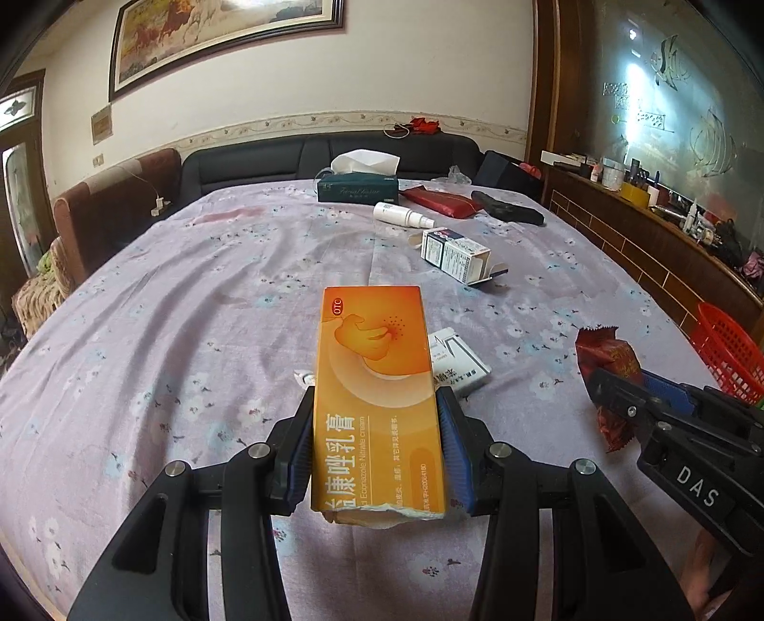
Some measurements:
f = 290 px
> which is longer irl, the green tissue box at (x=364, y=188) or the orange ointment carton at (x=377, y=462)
The green tissue box.
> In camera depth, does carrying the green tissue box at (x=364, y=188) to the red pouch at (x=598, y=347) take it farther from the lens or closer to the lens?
Closer.
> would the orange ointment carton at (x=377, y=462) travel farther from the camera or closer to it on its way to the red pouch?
Farther.
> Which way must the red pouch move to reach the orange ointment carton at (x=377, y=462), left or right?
Left.
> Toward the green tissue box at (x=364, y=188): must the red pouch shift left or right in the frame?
Left.
